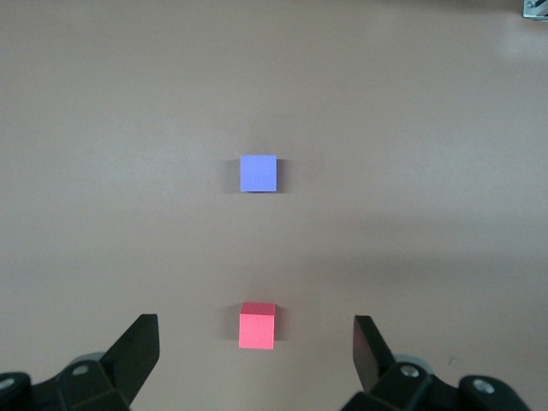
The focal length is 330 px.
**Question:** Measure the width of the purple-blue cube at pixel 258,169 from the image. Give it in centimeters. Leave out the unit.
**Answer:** 5.9

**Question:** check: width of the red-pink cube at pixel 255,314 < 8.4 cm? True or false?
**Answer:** true

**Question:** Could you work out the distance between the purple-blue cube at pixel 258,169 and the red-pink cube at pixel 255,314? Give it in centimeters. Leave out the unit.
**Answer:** 25.3

